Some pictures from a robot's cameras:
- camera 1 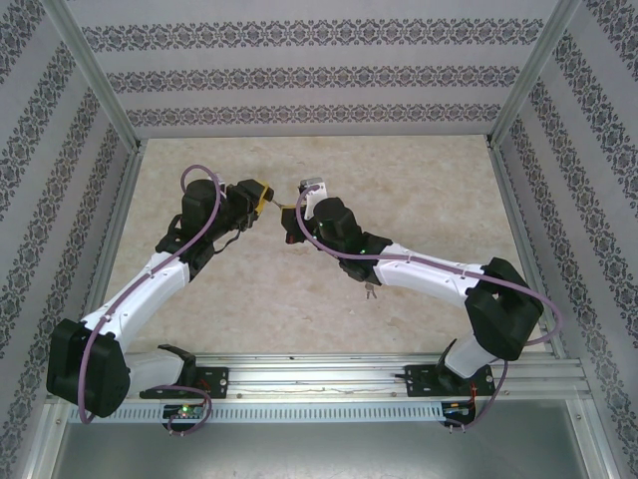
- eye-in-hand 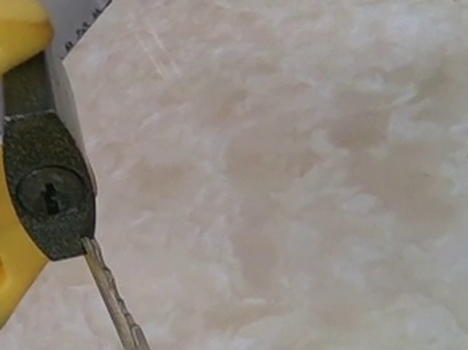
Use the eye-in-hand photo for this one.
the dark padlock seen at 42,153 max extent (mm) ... 34
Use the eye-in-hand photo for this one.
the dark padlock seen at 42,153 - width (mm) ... 12
